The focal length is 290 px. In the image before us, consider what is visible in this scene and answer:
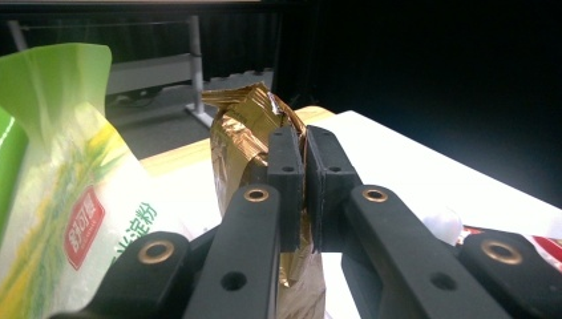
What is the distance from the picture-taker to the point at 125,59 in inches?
63.38

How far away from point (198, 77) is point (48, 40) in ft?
2.379

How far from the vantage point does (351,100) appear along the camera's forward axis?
1195 millimetres

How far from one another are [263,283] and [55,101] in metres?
0.118

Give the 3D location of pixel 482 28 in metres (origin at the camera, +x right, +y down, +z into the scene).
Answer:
(0.522, -0.338, 0.740)

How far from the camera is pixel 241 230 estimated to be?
6.3cm

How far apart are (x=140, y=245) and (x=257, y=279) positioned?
0.028m

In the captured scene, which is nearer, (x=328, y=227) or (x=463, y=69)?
(x=328, y=227)

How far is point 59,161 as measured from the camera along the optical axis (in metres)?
0.107

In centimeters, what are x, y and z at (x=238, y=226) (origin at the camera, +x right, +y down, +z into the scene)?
(-0.9, 1.5, 6.4)

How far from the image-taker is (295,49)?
4.313 feet

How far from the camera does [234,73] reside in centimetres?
237.2

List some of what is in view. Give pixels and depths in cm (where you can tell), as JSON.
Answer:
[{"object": "crinkled gold packet", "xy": [241, 126]}, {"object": "green-and-white packet", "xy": [57, 165], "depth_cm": 10.4}]

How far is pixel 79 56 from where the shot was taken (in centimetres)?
13.1

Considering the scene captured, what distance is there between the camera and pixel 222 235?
6.1 centimetres

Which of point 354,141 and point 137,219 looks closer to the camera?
point 137,219

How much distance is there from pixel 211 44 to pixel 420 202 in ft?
6.751

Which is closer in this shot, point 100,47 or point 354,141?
point 100,47
